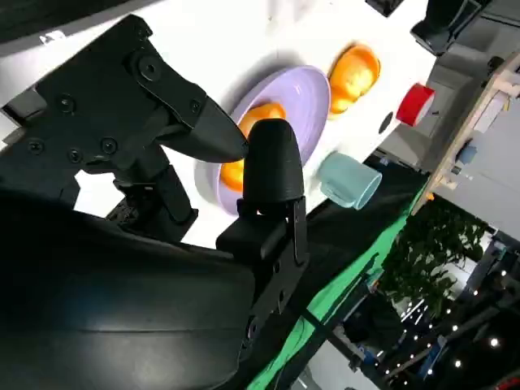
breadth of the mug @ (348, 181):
0.115 meters.
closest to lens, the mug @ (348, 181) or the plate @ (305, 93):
The plate.
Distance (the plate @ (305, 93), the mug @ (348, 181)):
0.220 meters.
